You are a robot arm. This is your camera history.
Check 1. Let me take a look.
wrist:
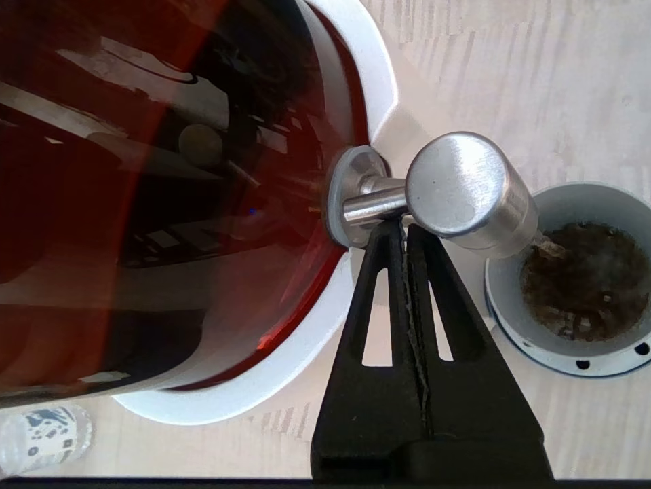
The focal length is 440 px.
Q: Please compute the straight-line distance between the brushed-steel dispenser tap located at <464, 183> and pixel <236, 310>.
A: roughly 79 millimeters
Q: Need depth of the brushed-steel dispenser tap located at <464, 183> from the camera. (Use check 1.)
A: The camera is 93 millimeters from the brushed-steel dispenser tap located at <464, 183>.
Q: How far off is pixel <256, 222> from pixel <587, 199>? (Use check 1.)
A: Looks like 160 millimeters.
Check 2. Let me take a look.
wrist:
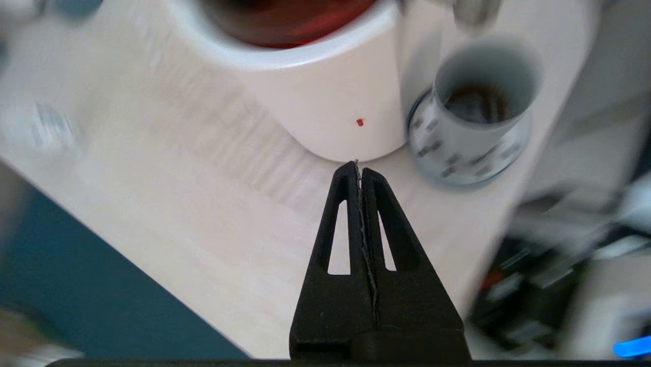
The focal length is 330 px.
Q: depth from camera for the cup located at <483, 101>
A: Looks like 321 millimeters.
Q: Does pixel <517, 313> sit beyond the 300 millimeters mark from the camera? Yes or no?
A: Yes
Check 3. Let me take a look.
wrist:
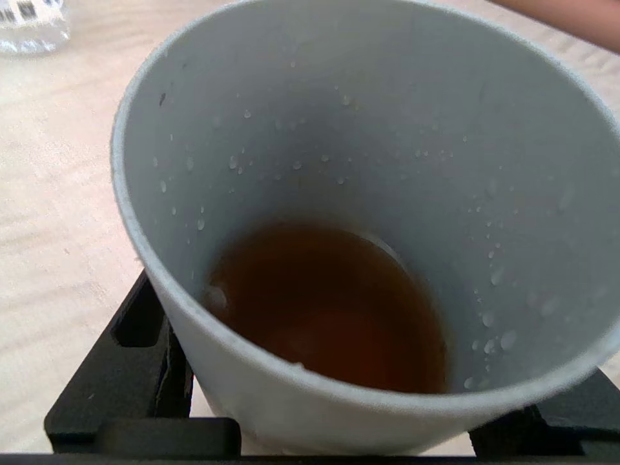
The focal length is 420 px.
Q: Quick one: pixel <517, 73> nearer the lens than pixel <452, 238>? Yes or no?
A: Yes
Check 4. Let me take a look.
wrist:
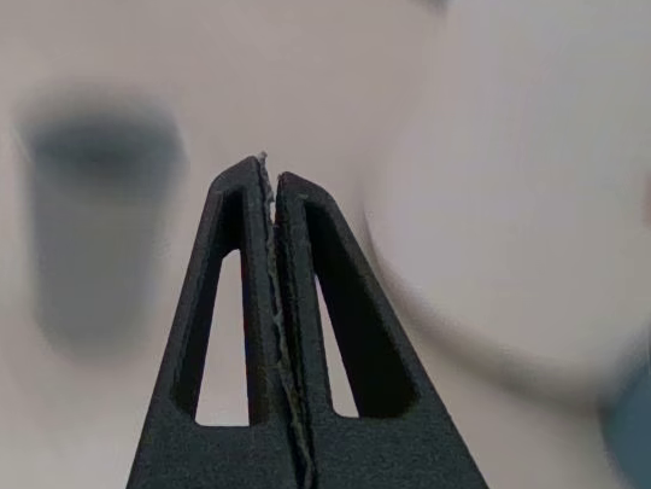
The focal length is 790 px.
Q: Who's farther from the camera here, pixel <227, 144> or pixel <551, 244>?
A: I think pixel <227, 144>.
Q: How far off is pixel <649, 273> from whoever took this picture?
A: That's 396 millimeters.
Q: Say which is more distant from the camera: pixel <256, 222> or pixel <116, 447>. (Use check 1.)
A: Pixel <116, 447>, by depth.
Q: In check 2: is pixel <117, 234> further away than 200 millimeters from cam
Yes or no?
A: Yes
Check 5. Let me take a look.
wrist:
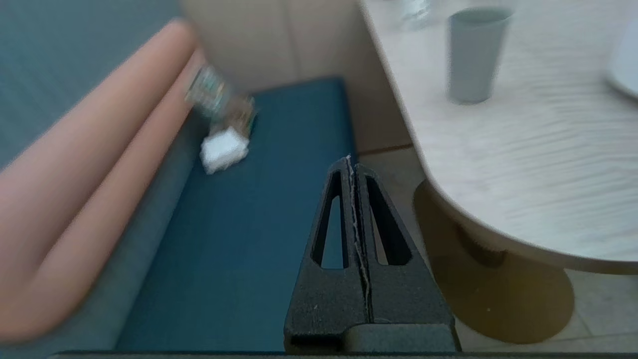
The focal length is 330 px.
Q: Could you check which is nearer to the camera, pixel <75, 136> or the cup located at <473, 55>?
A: The cup located at <473, 55> sits closer.
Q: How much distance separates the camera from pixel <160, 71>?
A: Close to 858 millimeters.
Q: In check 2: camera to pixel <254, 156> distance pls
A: Roughly 486 millimeters from the viewpoint.
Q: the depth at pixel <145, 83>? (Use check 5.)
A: Close to 787 millimeters.
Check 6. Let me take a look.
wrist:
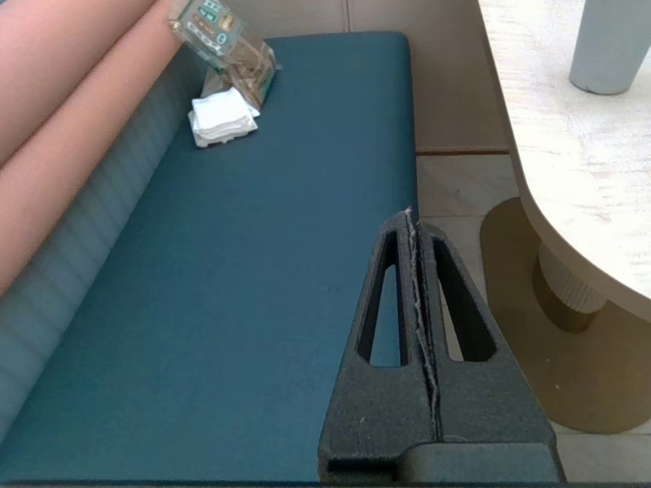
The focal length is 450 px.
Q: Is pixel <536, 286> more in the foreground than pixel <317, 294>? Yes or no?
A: No
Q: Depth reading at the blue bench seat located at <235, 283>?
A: It's roughly 709 millimeters from the lens.
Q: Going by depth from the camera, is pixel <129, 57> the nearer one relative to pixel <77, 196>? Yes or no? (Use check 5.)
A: No
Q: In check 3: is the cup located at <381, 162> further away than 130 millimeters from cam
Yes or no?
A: No
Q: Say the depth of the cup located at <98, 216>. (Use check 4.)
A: 336 millimeters from the camera.
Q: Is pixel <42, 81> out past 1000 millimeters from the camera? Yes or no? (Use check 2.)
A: No
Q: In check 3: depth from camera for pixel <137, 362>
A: Pixel <137, 362> sits about 63 millimeters away.
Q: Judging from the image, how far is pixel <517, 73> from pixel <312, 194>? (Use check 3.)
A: Best guess: 49 millimeters.
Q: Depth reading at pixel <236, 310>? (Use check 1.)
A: It's roughly 137 millimeters from the lens.
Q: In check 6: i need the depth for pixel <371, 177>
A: I'd say 845 millimeters.
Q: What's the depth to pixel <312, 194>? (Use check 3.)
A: Estimated at 102 millimeters.
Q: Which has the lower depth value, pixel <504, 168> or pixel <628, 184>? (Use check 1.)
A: The closer one is pixel <504, 168>.
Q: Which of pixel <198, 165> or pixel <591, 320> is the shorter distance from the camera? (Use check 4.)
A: Pixel <591, 320>, it seems.
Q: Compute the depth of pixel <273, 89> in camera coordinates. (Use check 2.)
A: Looks like 254 millimeters.
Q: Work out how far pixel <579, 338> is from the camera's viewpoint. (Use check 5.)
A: 891 millimeters or so.
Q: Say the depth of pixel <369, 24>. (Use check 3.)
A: That's 75 millimeters.
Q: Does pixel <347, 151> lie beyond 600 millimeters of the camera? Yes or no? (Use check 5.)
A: Yes
